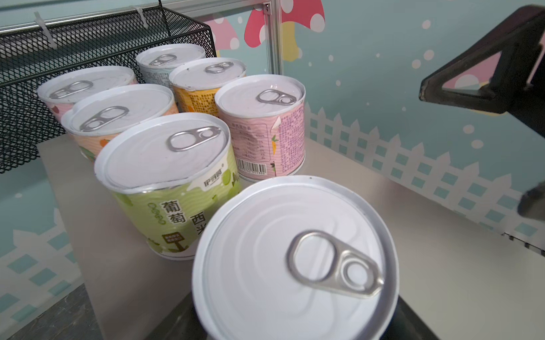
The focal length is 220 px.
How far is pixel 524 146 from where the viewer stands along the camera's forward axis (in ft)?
1.315

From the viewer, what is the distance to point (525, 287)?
118 mm

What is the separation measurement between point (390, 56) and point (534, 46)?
1.348 ft

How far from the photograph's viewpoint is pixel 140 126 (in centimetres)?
15.9

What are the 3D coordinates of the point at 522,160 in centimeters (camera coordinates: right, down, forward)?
(51.3, -1.8, 41.3)

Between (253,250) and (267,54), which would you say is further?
(267,54)

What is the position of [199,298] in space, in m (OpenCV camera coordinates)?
(-0.023, 0.039, 0.075)

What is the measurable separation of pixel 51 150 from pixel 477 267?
0.394 meters

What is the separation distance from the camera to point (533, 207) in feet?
0.273

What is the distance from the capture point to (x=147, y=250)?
0.162 m

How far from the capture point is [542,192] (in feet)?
0.261

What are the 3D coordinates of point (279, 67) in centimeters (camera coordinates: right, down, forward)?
(2.8, -31.4, 73.5)

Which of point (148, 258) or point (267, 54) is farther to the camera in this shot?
point (267, 54)

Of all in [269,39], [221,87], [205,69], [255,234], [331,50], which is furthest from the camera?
[269,39]

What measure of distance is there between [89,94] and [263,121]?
0.162 m

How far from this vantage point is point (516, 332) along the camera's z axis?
0.342ft

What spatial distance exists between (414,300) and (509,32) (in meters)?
0.168

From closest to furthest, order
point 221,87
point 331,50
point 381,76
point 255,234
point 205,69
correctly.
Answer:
point 255,234 < point 221,87 < point 205,69 < point 381,76 < point 331,50

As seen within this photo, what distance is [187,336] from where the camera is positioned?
7.9 centimetres

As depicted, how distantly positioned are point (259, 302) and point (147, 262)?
0.384ft

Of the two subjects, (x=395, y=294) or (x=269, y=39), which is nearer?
(x=395, y=294)

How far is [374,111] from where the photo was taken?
23.04 inches

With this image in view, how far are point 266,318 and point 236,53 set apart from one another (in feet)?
2.218
